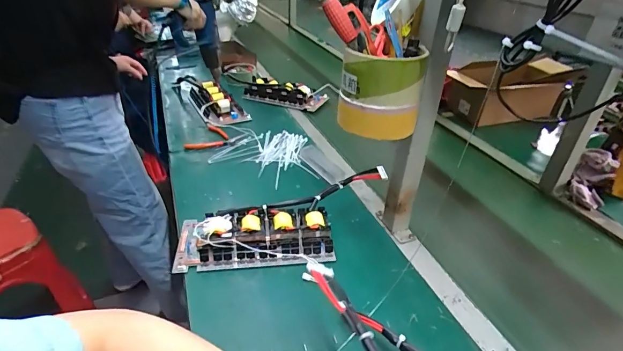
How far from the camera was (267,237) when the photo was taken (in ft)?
2.294

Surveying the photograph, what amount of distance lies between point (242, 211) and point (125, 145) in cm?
49.6

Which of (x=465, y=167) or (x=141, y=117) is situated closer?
(x=465, y=167)

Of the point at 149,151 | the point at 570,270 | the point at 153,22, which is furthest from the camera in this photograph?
the point at 149,151

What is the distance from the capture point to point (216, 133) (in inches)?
40.38

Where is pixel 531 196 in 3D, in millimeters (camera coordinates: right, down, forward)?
(536, 52, 891)

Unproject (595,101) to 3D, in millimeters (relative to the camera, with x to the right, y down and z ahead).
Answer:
(591, -154, 758)

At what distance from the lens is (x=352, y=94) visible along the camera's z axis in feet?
1.737

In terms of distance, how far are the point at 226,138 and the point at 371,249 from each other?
549 millimetres

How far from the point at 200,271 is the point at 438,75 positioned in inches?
19.82

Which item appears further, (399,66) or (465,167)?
(465,167)

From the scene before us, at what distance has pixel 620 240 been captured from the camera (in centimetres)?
76.1

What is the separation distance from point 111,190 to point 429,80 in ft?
2.865

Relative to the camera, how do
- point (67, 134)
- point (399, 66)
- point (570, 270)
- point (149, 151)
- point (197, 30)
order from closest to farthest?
point (399, 66) < point (570, 270) < point (67, 134) < point (197, 30) < point (149, 151)

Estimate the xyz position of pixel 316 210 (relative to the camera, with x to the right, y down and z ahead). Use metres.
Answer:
(0.009, 0.068, 0.719)

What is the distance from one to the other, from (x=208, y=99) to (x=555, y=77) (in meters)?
1.092

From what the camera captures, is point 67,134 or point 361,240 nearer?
point 361,240

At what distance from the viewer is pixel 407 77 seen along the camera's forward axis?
511 millimetres

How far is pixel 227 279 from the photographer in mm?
632

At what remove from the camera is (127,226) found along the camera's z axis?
42.17 inches

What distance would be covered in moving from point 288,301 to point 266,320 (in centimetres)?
4.7

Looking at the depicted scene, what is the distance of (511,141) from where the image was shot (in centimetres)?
115.0

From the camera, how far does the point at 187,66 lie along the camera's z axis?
141.1cm
